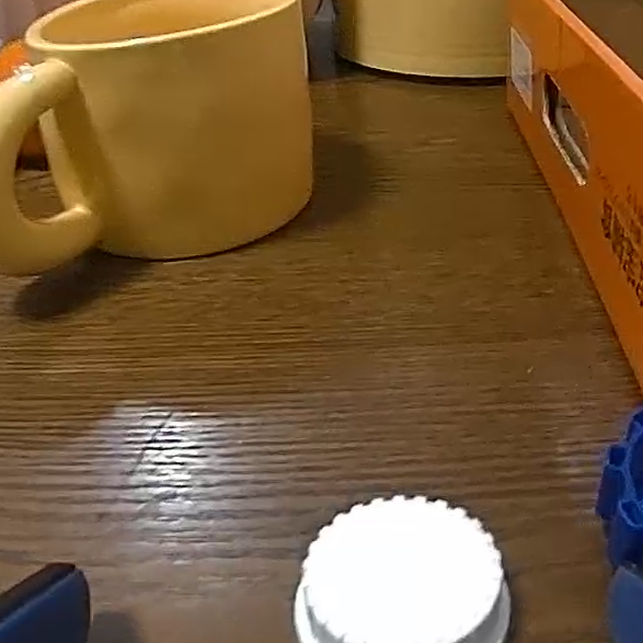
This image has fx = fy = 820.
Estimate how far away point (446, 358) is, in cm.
22.3
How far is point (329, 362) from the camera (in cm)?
22.4
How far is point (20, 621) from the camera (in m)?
0.11
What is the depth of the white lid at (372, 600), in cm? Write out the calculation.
Actual span ~ 3.9 cm
Opposite edges: (295, 600), (508, 600)
Span in pixels = 508 - 295 = 213 px
Distance from the camera = focal length * actual span / span in pixels = 820 * 3.9 / 213 = 15.0 cm
